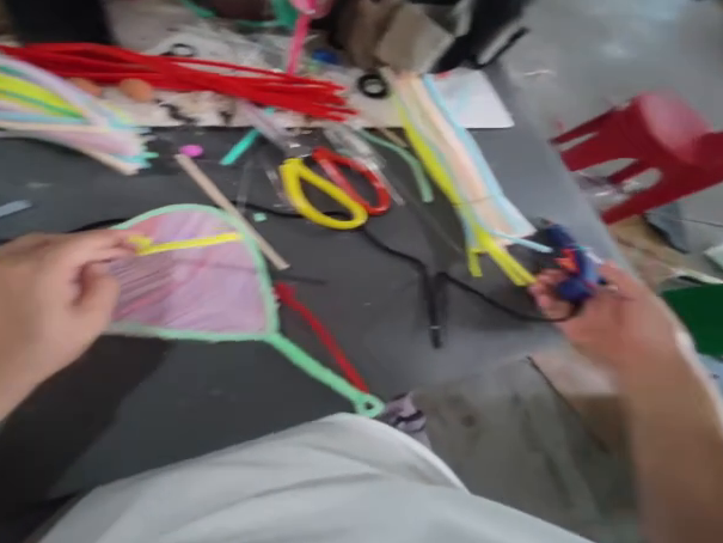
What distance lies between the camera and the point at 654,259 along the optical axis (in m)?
1.57

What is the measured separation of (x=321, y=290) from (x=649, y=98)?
1.59 metres

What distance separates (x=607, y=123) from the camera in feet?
4.31

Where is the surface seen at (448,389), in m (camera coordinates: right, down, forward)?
(0.230, 0.416, 1.129)

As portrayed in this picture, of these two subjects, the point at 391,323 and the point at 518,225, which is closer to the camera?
the point at 391,323

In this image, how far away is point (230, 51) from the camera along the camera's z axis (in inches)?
14.86

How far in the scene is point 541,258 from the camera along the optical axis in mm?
439

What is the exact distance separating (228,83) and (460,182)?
0.27 m

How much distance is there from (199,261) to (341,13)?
1.336ft

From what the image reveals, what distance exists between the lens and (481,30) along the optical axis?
41.0 centimetres

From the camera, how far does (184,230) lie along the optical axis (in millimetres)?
308

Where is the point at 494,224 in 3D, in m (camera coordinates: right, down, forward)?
(0.137, -0.067, 0.407)

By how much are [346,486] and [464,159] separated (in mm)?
380

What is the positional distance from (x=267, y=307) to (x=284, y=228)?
0.10 m

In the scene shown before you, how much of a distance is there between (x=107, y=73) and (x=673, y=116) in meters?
1.73

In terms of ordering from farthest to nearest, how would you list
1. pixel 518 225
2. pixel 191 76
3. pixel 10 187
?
1. pixel 518 225
2. pixel 191 76
3. pixel 10 187

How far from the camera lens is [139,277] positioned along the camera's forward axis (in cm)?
28.7

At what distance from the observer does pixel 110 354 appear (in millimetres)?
271

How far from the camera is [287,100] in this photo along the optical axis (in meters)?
0.37

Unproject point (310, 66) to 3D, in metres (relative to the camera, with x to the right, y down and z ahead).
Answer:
(-0.059, -0.312, 0.412)

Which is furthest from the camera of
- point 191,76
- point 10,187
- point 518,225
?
point 518,225

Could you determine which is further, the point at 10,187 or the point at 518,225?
the point at 518,225
